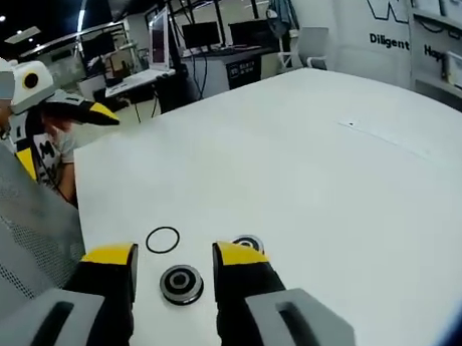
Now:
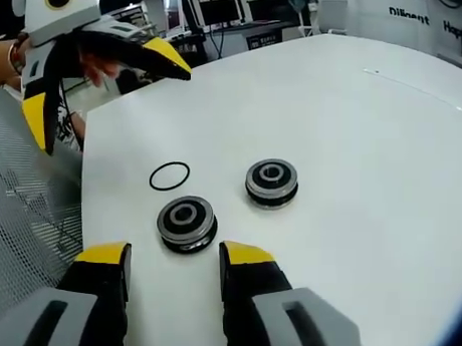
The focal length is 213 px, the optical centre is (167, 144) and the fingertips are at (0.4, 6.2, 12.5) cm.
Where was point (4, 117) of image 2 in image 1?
[5, 171]
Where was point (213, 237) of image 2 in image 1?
[201, 294]
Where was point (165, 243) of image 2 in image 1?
[165, 298]
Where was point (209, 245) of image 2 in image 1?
[199, 298]
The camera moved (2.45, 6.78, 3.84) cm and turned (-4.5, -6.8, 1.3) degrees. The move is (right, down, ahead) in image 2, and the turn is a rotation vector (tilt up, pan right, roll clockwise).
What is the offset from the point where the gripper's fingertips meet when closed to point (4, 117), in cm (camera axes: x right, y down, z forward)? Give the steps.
Match in image 1: (5, 171)
Lens distortion: too large to triangulate
Depth by eye ≈ 22.6 cm
Right of the camera ≈ -22.2 cm
Down from the camera ≈ -3.6 cm
Offset = (right, down, depth) - fingertips = (-22.2, -3.6, 22.6) - (0.4, 6.2, 12.5) = (-22.6, -9.8, 10.1) cm
Is that point where the fingertips would close? no
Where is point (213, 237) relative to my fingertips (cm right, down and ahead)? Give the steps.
Match in image 1: (201, 294)
Lens distortion: too large to triangulate
Depth by eye ≈ 13.4 cm
Right of the camera ≈ 3.2 cm
Down from the camera ≈ 6.4 cm
Offset = (right, down, depth) - fingertips = (3.2, 6.4, 13.4) - (0.4, 6.2, 12.5) = (2.8, 0.2, 0.9) cm
Is that point where the fingertips would close? maybe
